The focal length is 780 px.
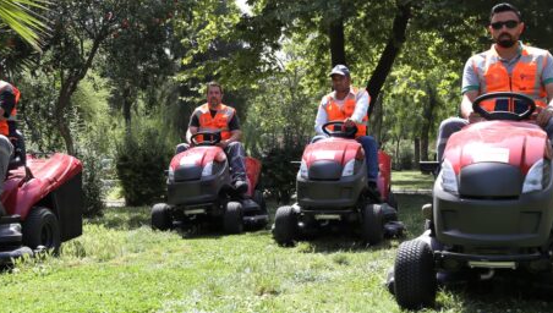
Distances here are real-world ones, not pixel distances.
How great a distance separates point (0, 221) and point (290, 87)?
3050 centimetres

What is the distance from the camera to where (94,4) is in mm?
17880

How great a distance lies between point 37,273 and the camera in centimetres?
681

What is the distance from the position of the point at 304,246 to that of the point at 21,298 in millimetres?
3843

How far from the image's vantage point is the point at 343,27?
65.2ft

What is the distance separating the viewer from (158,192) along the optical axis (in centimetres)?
1752

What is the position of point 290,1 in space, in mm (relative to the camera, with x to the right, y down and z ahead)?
(295, -3322, 16714)

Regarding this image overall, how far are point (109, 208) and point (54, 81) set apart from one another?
16.7 ft

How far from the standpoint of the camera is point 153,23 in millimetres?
18105

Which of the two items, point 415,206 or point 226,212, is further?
point 415,206

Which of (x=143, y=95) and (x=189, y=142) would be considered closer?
(x=189, y=142)

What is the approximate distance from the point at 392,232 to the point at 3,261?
14.4 ft

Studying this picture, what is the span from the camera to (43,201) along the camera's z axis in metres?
8.34

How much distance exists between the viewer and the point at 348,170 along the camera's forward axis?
27.4 ft

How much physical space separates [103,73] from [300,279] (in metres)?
14.7

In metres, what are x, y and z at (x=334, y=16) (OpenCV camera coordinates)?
(1.13, -2.74, 15.27)

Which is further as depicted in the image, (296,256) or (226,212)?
(226,212)

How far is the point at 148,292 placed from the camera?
5.83 meters

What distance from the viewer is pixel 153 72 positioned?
19.0m

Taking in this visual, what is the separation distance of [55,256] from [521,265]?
4.87 metres

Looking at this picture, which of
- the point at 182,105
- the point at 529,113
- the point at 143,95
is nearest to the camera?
the point at 529,113

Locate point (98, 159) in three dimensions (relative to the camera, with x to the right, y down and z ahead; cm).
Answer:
(-337, 6, 1450)

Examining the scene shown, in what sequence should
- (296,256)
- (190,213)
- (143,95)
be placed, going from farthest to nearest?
(143,95) → (190,213) → (296,256)
